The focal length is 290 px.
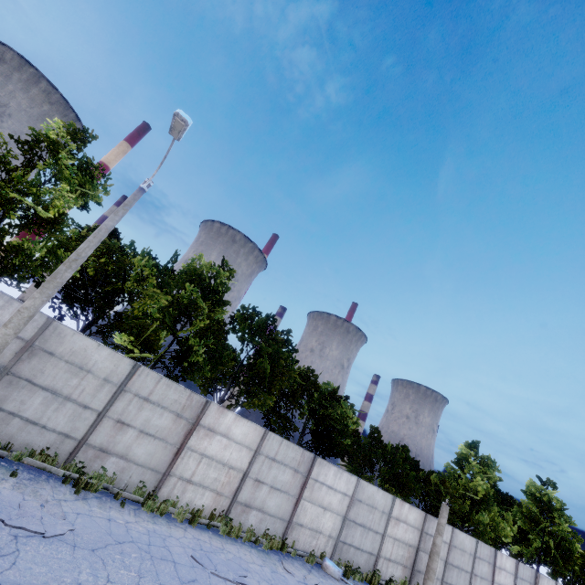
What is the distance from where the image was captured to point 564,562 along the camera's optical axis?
25922 mm

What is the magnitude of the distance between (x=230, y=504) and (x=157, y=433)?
421cm

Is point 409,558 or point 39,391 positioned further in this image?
point 409,558

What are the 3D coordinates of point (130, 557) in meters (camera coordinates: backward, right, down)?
(-7.10, -3.94, 6.42)

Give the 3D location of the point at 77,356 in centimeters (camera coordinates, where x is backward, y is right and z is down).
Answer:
(-965, -710, 210)

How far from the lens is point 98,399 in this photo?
9.82m

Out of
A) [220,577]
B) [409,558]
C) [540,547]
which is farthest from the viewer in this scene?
[540,547]

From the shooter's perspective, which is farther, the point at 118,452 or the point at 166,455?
the point at 166,455

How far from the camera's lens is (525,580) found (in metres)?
21.4

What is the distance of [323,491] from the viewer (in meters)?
13.8

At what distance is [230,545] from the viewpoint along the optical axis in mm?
10266

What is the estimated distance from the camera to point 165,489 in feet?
34.7

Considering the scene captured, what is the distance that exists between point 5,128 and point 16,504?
3487 inches

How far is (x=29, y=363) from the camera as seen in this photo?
905cm

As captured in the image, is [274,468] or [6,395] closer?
[6,395]

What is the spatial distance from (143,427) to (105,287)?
295 inches

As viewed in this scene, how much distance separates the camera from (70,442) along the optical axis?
369 inches

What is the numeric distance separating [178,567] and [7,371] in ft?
24.5

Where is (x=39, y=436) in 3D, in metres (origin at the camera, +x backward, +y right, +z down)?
(-9.02, -7.80, 4.44)

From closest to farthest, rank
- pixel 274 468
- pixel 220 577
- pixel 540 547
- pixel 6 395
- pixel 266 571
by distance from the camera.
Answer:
1. pixel 220 577
2. pixel 6 395
3. pixel 266 571
4. pixel 274 468
5. pixel 540 547

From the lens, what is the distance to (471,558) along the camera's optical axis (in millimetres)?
18625

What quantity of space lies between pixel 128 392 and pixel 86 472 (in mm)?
2619

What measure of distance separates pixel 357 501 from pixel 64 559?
12.9 metres
